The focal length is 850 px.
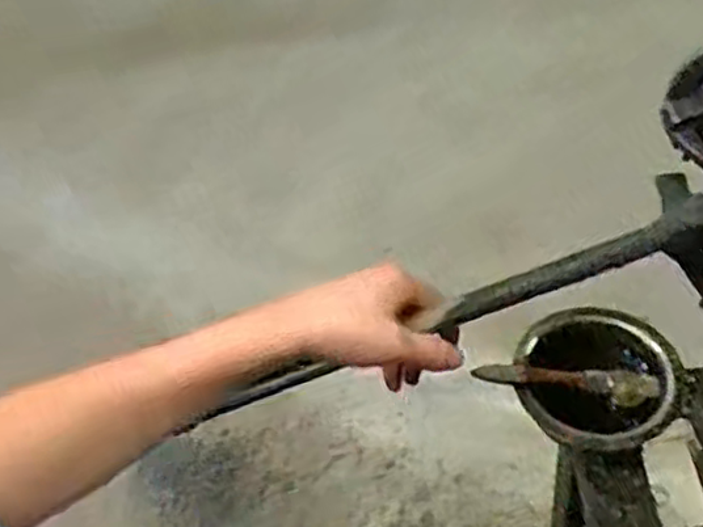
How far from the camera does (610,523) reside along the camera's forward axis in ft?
2.19

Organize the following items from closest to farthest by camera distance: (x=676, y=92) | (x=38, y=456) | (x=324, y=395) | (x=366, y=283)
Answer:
(x=38, y=456) → (x=366, y=283) → (x=676, y=92) → (x=324, y=395)

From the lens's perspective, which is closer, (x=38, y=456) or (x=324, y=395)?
(x=38, y=456)

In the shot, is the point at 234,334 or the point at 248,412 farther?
the point at 248,412

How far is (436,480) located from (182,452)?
48.4 centimetres

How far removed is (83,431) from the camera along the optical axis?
0.47m

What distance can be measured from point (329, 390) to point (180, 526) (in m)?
0.36

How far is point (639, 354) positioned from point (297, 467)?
101.7 centimetres

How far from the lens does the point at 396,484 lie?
58.96 inches

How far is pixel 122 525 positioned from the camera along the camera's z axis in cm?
147.8

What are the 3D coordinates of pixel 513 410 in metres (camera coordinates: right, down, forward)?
(0.317, 0.289, 1.642)

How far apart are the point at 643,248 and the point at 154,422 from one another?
0.33 metres

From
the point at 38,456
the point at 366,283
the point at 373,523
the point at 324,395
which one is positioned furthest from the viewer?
the point at 324,395

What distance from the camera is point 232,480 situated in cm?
159.7

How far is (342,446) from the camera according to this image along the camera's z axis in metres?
1.59

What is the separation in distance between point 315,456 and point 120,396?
116.7cm

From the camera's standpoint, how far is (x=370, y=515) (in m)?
1.47

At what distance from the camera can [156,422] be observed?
489mm

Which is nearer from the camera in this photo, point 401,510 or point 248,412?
point 401,510

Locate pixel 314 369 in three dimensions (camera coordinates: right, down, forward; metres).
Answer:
(-0.023, 0.066, 0.528)

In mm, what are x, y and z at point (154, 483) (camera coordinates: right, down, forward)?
(-357, 398, 1553)

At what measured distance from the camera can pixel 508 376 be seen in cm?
66.9

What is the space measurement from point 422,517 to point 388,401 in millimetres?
234
